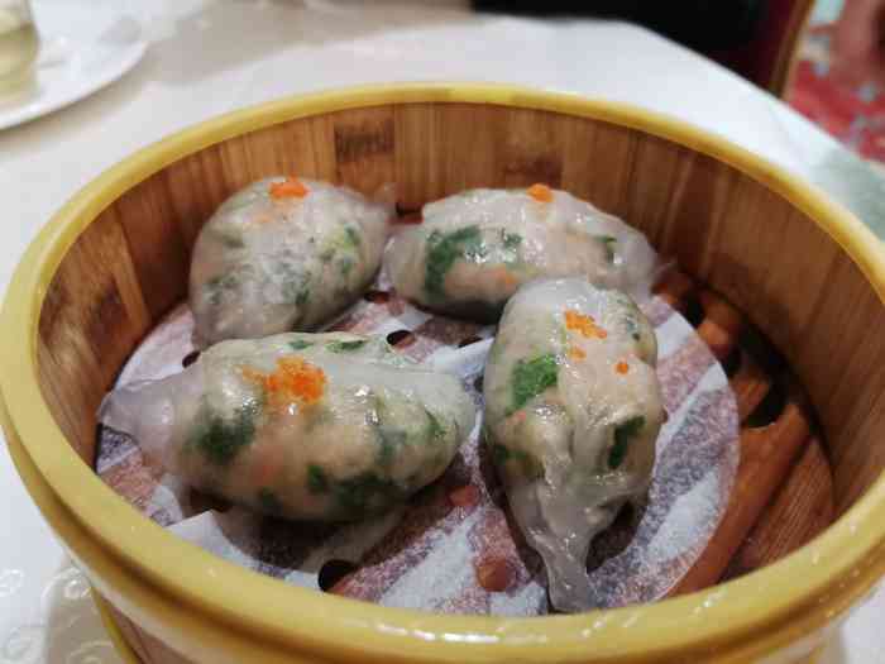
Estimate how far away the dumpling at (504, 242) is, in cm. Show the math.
Opposite edges: (384, 271), (643, 234)
Actual size ≈ 6.5 cm
Apparent size = √((643 - 384)² + (271 - 234)²) = 262 px
Focal length ≈ 660 px
Distance from the camera = focal length × actual size / apparent size = 660 × 6.5 / 262 = 16.4 cm
